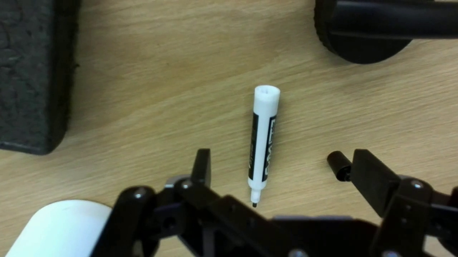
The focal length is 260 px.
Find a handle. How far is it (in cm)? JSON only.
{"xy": [379, 21], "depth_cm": 12.8}
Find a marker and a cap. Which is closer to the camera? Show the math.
Marker: at (263, 137), depth ≈ 19.8 cm
Cap: at (337, 164), depth ≈ 22.7 cm
Depths: 19.8 < 22.7
Closer: marker
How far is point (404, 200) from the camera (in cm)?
9.6
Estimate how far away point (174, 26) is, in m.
0.171
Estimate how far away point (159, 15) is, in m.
0.167
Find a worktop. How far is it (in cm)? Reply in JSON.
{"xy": [161, 99], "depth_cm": 19.5}
